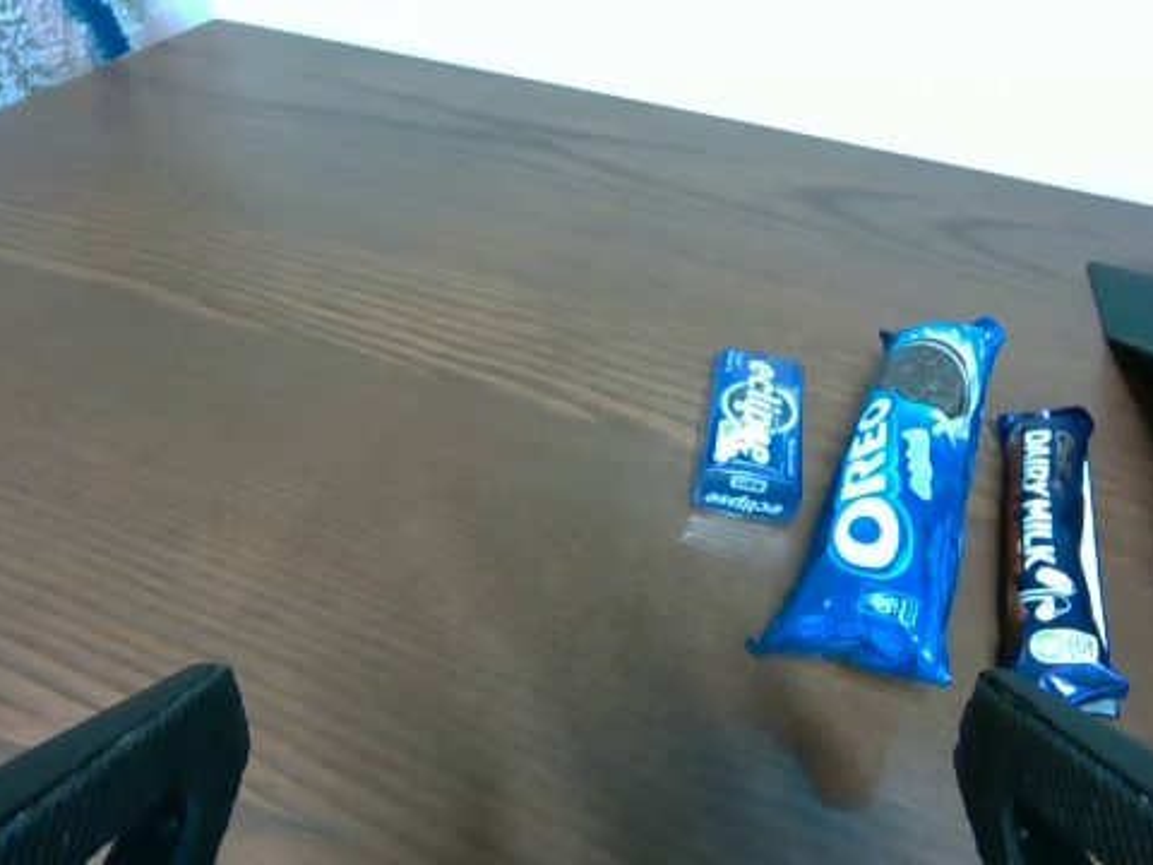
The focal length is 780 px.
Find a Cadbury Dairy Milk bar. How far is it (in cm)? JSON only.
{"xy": [1053, 587], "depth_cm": 25.7}
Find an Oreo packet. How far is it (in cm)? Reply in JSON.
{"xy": [870, 601], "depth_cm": 23.5}
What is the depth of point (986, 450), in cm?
34.0
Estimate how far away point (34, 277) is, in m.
0.378
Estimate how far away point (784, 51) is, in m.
0.555
